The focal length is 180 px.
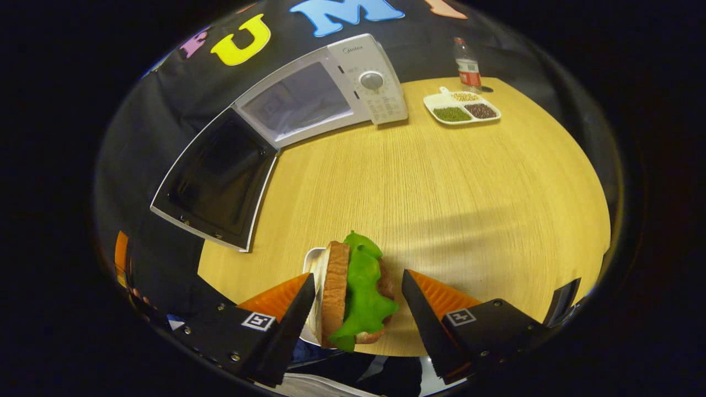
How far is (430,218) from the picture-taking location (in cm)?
22.6

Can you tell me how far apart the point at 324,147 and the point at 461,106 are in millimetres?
350

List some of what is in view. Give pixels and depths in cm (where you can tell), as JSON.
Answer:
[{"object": "plastic bottle", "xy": [467, 64]}, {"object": "white microwave", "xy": [325, 91], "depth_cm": 32.7}, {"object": "small white tray", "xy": [312, 265]}]

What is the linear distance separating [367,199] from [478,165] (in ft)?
0.64

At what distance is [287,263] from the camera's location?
0.933 feet

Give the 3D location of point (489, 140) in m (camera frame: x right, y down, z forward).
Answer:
(0.246, -0.127, 0.235)

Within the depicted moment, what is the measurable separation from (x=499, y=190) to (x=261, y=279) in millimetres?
460

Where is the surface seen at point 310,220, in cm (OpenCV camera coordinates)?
(-8.0, 3.8, 31.1)

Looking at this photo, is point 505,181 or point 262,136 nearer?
point 505,181

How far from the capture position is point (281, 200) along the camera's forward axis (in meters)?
0.38

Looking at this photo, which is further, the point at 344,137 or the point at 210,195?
the point at 344,137

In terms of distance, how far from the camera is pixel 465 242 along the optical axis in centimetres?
18.8

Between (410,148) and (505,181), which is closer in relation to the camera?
(505,181)

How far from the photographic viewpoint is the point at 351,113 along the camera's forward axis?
0.37m

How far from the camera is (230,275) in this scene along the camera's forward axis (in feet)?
1.10

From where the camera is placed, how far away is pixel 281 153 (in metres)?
0.50

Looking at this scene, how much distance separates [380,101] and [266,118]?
0.31 metres

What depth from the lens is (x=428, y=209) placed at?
23.3 cm
